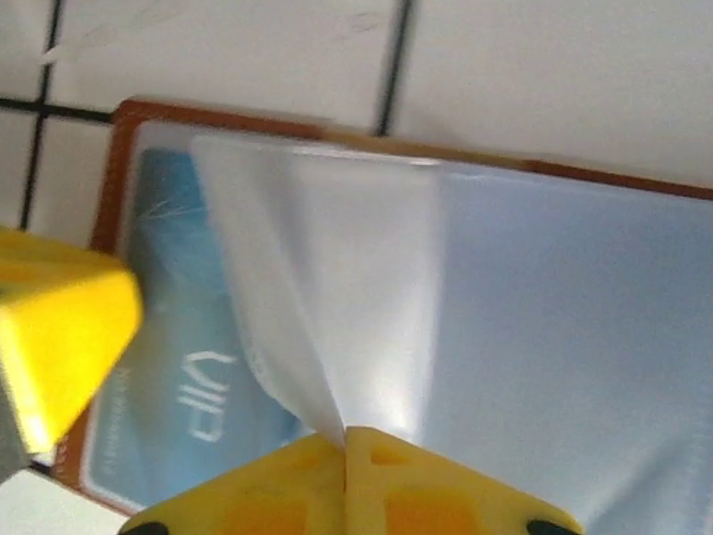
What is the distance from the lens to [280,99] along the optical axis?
0.439ft

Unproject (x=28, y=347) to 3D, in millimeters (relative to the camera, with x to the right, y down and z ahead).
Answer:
(-59, 14, 101)

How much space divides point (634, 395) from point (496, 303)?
2.9 centimetres

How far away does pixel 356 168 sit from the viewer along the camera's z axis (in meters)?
0.12

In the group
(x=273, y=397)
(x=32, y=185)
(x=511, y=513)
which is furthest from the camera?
(x=32, y=185)

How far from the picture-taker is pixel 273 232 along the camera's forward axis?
0.13 m

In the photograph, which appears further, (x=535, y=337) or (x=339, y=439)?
(x=535, y=337)

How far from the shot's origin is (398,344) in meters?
0.12

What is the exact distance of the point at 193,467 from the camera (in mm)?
133

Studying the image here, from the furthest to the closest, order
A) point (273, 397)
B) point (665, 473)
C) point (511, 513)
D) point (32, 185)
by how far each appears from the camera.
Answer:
1. point (32, 185)
2. point (273, 397)
3. point (665, 473)
4. point (511, 513)

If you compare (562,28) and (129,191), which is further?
(129,191)

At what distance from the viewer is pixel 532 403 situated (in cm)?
11.0

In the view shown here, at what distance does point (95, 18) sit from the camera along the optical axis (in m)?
0.15

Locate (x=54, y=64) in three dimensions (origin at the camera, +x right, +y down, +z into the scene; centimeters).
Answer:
(-8.4, -5.6, 15.4)

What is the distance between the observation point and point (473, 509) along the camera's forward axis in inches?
2.70

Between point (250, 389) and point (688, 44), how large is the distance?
0.11m

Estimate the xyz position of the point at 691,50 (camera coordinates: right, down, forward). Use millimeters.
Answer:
(63, -41, 109)

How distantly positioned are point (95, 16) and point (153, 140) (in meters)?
0.04

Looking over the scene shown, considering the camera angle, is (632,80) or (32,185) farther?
(32,185)

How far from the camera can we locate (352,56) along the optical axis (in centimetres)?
12.8

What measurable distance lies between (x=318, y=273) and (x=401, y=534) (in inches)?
2.51

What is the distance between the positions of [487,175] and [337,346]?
4.6 centimetres
